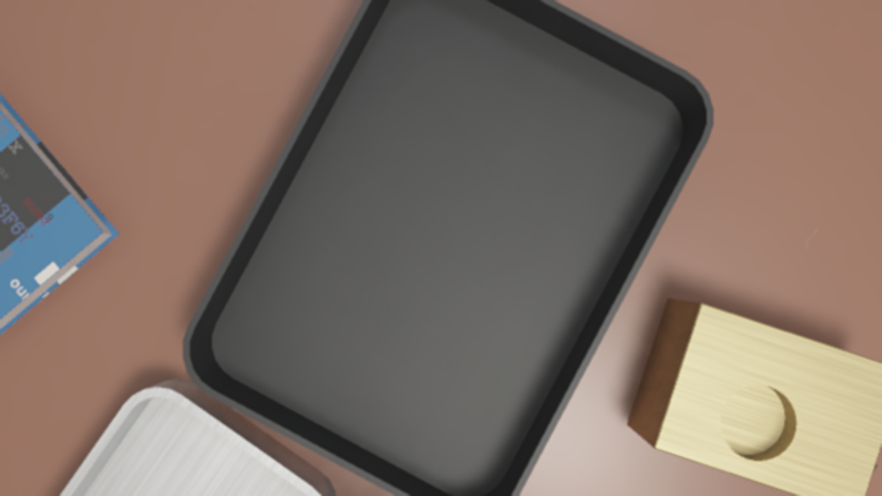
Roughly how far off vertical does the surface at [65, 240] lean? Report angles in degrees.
90 degrees
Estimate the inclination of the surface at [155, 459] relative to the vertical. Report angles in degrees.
90 degrees
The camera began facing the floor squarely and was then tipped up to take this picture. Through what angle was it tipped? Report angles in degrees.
1 degree
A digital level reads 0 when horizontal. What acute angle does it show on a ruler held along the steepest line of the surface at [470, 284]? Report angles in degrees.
0 degrees
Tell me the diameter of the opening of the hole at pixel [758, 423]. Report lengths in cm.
2.4 cm
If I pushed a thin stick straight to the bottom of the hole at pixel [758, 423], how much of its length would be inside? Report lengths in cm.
1.1 cm
